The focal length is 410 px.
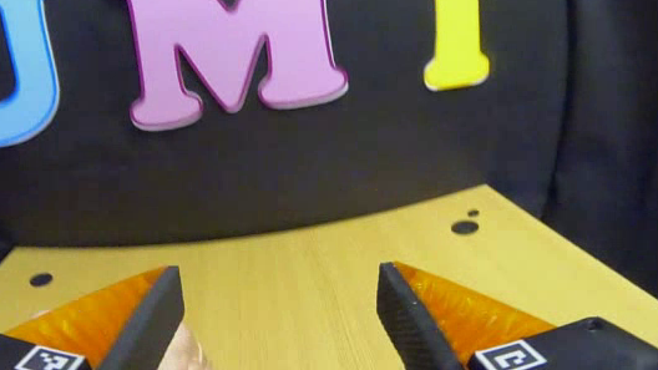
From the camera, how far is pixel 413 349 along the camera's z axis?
0.11 meters

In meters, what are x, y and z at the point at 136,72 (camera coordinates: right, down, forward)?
(-0.304, -0.190, 0.552)

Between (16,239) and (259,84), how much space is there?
65.9 cm

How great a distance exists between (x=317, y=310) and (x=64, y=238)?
524 millimetres

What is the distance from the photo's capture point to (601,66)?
71.8 cm

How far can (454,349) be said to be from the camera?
0.10 metres

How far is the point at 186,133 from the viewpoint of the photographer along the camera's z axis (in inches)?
25.29

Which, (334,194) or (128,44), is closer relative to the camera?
(128,44)

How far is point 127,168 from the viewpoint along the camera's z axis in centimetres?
64.3

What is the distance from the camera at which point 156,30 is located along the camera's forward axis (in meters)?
0.52

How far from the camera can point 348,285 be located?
64.2 centimetres

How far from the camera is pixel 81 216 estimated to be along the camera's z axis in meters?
0.67

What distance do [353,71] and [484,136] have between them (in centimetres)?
35.3

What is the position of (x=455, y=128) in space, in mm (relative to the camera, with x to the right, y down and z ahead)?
(263, -120, 790)

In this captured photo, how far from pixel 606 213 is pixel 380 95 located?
0.65 m

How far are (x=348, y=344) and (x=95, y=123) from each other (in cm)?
55.6

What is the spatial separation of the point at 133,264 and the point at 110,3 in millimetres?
551

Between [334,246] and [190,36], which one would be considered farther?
[334,246]

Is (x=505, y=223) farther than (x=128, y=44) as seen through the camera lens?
Yes

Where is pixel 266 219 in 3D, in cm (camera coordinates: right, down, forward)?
(-11.8, 7.9, 76.2)

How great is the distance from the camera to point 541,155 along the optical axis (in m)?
0.90
